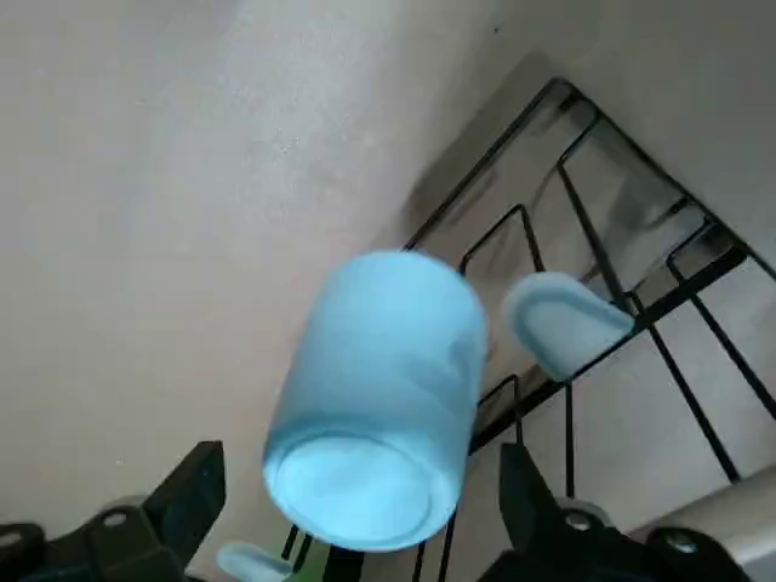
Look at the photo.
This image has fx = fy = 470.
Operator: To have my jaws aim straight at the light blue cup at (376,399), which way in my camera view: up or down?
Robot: Up
